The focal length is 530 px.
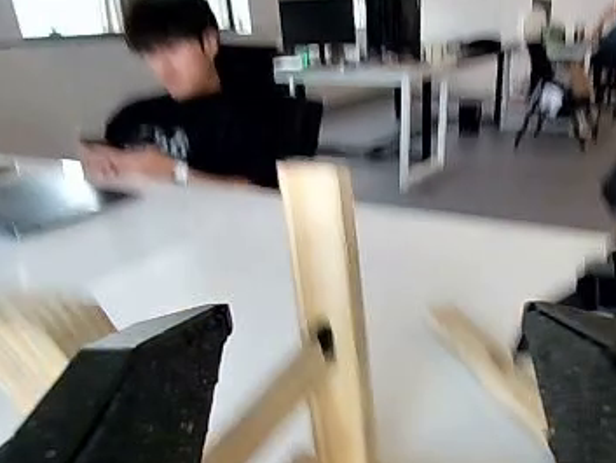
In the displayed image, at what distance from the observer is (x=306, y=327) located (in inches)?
10.99

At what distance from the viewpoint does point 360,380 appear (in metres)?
0.278

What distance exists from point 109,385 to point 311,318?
0.702 feet

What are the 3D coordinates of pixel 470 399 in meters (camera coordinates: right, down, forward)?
(0.122, 0.126, 0.377)

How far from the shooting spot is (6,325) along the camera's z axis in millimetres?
140

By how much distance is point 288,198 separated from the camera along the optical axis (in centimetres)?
26.7

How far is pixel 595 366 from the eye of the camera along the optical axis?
67mm

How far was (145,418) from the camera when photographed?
70 millimetres

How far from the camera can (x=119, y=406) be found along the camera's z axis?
65mm

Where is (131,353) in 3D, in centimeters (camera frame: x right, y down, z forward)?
(-2.4, 1.7, 7.3)

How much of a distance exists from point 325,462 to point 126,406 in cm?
25.2

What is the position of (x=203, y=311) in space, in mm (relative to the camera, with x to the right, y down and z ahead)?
(-19, 15, 96)

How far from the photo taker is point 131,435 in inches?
2.62

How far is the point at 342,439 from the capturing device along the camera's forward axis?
0.936ft

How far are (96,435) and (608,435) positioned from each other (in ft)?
0.206
